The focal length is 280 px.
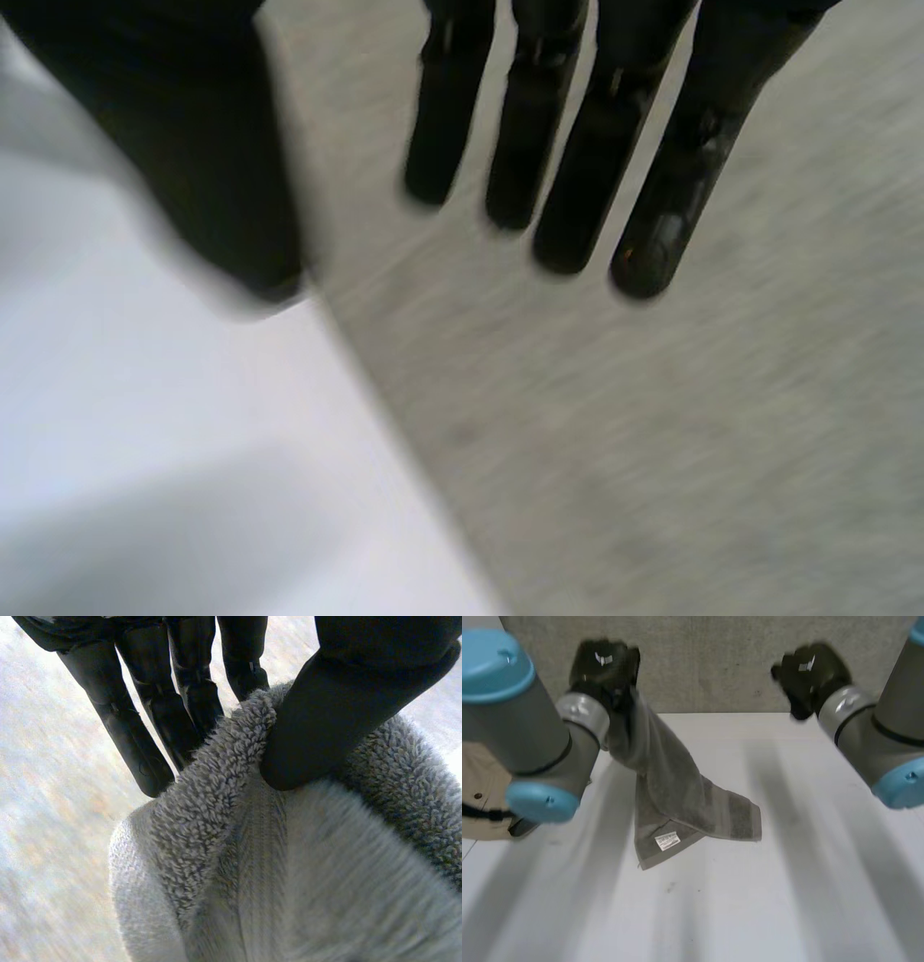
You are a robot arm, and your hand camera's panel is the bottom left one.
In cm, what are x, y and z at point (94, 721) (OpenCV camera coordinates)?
(-27.2, -13.8, 56.1)

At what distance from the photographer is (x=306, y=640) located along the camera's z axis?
67.5 centimetres

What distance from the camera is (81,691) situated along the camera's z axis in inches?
22.07

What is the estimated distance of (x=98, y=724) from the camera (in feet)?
1.843

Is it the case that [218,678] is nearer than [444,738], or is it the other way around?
[218,678]

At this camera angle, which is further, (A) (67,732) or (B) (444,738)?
(B) (444,738)

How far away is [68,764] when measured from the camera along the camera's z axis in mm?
545

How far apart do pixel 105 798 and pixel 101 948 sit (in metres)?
0.284

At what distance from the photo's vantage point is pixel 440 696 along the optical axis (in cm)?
74.4

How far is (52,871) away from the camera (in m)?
0.524

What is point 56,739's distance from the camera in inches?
21.40

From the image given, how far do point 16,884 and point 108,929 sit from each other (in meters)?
0.184

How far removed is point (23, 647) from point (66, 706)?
0.137 m

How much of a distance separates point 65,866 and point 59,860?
0.015m

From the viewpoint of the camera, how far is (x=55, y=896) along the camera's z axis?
521 mm

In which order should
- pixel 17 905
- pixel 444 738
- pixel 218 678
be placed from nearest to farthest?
pixel 17 905, pixel 218 678, pixel 444 738

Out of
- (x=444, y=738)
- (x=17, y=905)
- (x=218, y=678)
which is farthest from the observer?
(x=444, y=738)

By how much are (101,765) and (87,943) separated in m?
0.339

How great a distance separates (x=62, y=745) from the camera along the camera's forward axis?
1.789 ft

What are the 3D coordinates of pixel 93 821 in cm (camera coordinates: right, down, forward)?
(-26.7, 5.7, 54.6)

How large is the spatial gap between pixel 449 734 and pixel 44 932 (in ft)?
3.370

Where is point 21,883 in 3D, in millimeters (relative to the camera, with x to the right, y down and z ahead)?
(-384, 169, 512)
